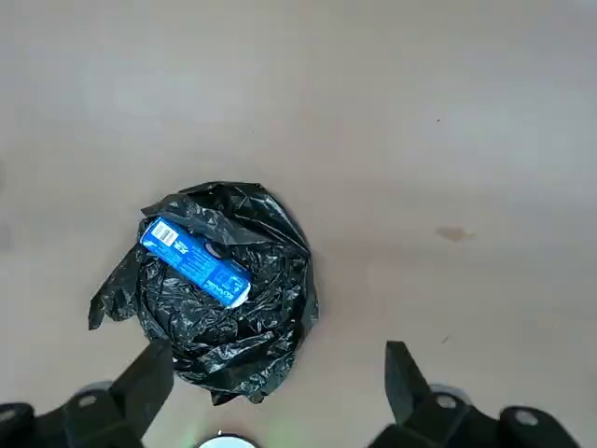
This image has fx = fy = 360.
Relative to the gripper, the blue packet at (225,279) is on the left.
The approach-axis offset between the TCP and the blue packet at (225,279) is 0.41m.
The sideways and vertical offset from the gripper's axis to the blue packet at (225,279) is 0.12m left and 0.08m down.
